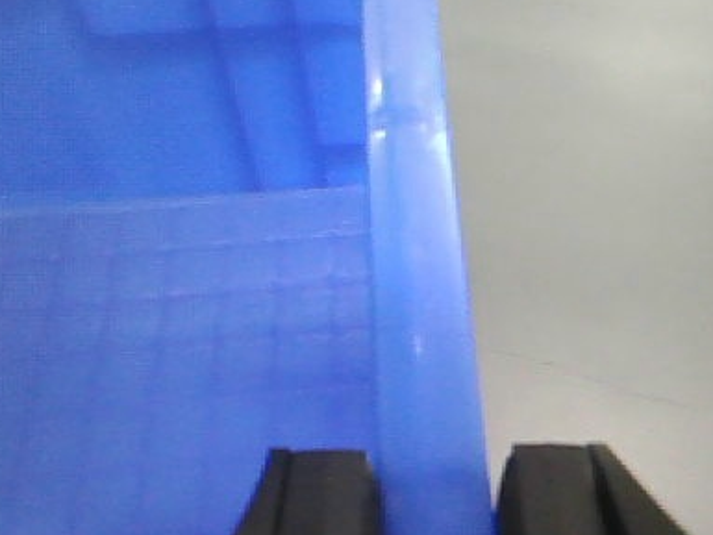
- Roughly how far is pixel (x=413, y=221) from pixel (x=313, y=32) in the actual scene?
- 176 mm
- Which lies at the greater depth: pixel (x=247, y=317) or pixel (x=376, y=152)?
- pixel (x=247, y=317)
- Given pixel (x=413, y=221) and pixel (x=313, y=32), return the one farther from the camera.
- pixel (x=313, y=32)
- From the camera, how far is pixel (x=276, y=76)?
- 297 mm
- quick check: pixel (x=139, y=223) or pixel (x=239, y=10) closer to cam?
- pixel (x=239, y=10)
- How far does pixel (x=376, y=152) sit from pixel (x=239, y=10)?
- 156 mm
